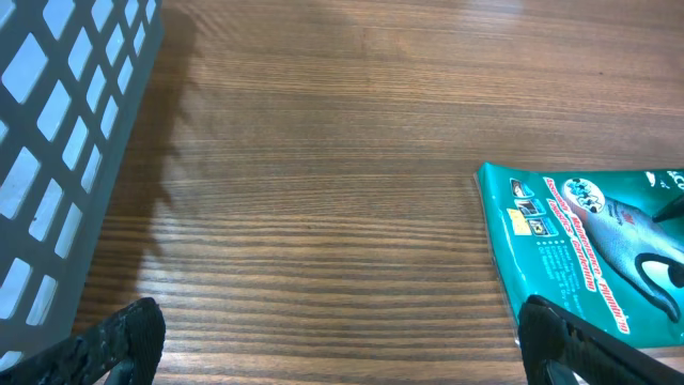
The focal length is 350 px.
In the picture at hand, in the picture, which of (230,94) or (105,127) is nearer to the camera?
(105,127)

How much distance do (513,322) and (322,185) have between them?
160 millimetres

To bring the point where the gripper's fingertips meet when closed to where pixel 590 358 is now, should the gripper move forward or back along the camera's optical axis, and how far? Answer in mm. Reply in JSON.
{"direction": "back", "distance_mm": 28}

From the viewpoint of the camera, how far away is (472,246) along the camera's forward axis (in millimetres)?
251

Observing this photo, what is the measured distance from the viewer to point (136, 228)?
224 mm

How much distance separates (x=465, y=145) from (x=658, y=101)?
249mm

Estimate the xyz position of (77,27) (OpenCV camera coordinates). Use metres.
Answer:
(-0.126, -0.079, 0.163)

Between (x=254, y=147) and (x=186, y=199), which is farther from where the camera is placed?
(x=254, y=147)

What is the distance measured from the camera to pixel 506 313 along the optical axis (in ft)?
0.752

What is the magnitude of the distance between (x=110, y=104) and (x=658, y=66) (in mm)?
551

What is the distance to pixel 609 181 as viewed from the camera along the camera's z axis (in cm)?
28.3

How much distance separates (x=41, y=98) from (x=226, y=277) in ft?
0.423

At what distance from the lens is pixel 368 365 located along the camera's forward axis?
0.203 metres

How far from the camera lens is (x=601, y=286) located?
227mm

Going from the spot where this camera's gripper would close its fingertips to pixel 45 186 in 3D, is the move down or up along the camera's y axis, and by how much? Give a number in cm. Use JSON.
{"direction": "up", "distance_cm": 3.7}

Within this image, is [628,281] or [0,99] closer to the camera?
[0,99]

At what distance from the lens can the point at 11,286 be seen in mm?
137

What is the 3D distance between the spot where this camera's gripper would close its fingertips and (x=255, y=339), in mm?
128

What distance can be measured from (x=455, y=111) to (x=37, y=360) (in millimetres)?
318

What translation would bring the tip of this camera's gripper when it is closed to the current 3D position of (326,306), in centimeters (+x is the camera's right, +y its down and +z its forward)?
(-1.0, 3.7, 12.1)

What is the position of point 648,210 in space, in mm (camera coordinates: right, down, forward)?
(239, 13, 270)

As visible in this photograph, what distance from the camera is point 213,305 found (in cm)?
20.8

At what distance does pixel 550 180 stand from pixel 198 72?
308 millimetres

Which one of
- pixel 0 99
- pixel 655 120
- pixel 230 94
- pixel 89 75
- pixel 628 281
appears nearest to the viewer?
pixel 0 99

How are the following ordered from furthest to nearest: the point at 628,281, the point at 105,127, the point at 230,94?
the point at 230,94
the point at 628,281
the point at 105,127

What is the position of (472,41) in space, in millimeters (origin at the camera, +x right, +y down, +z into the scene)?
(141, -166, 376)

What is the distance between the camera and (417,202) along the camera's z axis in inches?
10.36
